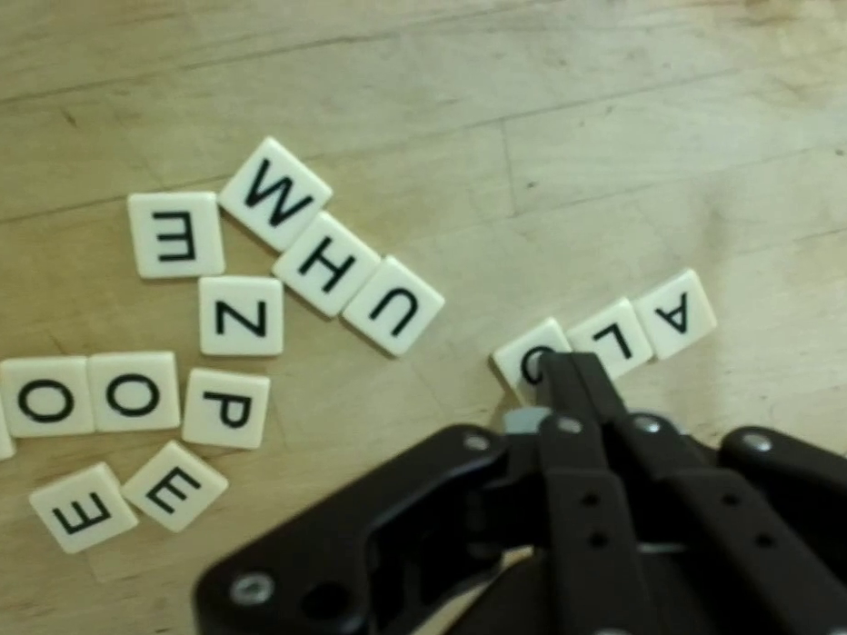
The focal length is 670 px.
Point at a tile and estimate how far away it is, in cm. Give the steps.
Position in the image: (174, 223)
Opposite edges: (133, 238), (220, 230)
Apparent size = √((220 − 133)² + (238 − 230)²) = 87 px
True size ≈ 1.9 cm
Depth = focal length × true size / apparent size = 670 × 1.9 / 87 = 14.6 cm
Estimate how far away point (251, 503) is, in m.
0.17
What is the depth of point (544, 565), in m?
0.09
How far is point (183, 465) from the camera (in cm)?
16.3
